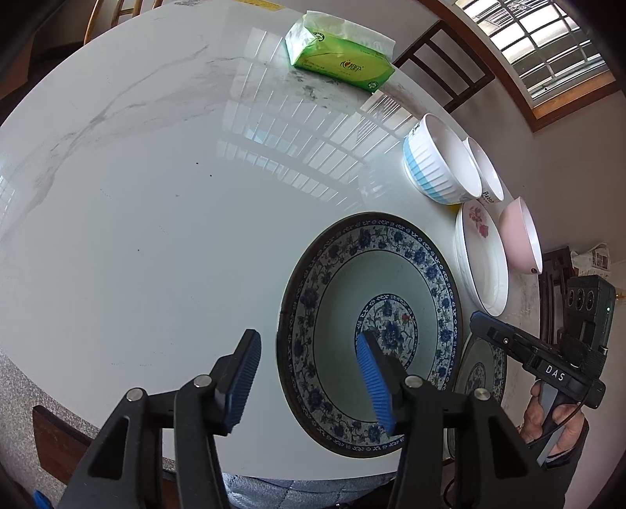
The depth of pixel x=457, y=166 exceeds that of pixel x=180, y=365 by 13.6 cm.
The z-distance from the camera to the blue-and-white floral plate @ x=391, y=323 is 19.1 cm.
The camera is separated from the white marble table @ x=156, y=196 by 13.4 cm.
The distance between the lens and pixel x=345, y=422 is 14.8 cm.
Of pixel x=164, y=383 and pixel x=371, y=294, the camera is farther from pixel x=371, y=294.
